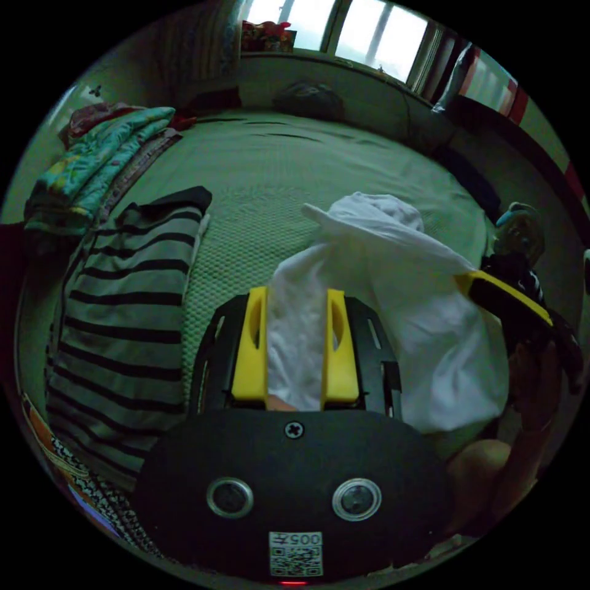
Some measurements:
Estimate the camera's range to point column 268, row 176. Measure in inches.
It's 10.5 inches away.
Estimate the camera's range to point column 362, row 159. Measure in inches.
It's 15.0 inches away.
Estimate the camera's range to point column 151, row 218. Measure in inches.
It's 6.3 inches away.
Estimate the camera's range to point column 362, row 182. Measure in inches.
It's 12.1 inches away.
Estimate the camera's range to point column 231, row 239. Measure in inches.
It's 7.6 inches away.
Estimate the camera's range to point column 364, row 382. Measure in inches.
It's 2.6 inches away.
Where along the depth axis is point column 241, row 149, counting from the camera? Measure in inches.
Maybe 12.5 inches.
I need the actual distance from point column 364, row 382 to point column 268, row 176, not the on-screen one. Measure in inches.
About 13.3 inches.
